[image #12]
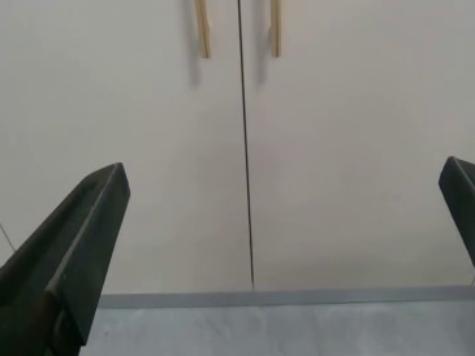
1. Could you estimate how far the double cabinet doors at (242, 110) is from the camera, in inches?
22.5 inches
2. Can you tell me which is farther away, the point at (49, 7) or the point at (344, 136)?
the point at (344, 136)
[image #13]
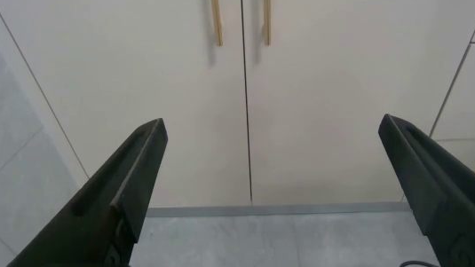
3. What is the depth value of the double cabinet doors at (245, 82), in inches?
22.6 inches
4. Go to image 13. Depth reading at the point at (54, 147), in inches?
26.4 inches
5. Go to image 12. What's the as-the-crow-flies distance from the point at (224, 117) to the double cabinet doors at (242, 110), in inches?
1.1 inches
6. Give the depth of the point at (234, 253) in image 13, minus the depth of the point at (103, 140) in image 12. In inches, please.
7.3 inches
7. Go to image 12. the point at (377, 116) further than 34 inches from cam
no
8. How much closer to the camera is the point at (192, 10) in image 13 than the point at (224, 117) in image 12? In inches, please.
3.4 inches
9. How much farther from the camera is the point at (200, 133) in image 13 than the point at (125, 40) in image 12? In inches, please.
5.0 inches
